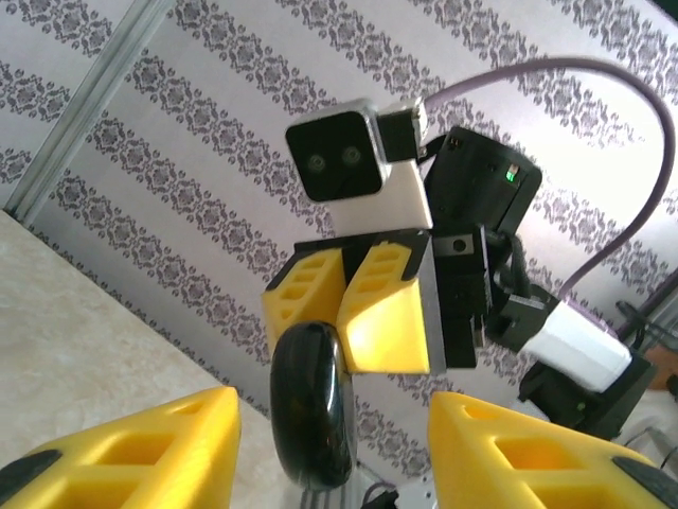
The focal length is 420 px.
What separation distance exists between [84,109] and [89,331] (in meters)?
0.407

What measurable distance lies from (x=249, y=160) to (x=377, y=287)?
64.8cm

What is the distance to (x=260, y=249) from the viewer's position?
0.772 metres

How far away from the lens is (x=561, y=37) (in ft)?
2.255

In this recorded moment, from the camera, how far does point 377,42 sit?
27.92 inches

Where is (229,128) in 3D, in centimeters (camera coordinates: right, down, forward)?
(-18.4, -23.2, 74.8)

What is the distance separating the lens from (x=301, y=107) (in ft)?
2.405

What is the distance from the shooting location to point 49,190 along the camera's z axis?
78.5 cm

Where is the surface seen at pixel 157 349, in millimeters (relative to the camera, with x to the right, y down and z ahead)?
(-288, 151, 686)

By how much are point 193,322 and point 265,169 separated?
1.060ft

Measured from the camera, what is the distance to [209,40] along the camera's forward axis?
2.396 ft

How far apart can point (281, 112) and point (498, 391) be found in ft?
2.119

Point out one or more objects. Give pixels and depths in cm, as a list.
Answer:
- black case (310, 408): 10.7 cm

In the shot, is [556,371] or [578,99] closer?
[556,371]

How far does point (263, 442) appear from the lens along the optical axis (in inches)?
26.17

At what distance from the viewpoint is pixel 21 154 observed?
0.719 meters

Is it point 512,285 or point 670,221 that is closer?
point 512,285
